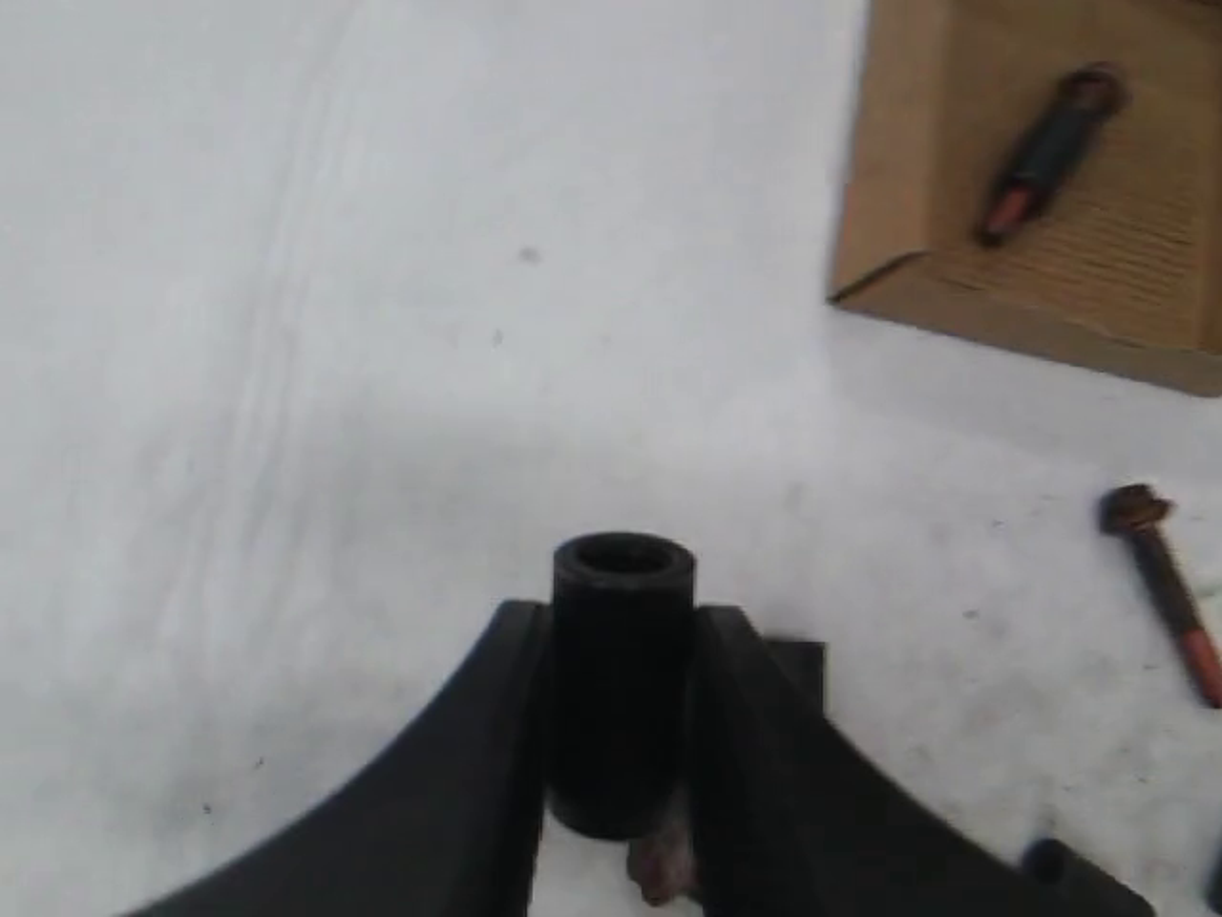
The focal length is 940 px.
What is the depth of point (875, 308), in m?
0.271
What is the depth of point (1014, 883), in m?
0.063
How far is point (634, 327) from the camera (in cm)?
26.0
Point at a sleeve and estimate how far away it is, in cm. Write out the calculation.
Position in the image: (623, 583)
Endpoints: (611, 839), (625, 534)
Size in the image = sqrt((625 - 611)^2 + (839 - 534)^2) = 305 px
True size ≈ 3.5 cm
Depth = focal length * true size / size in the image = 940 * 3.5 / 305 = 10.8 cm
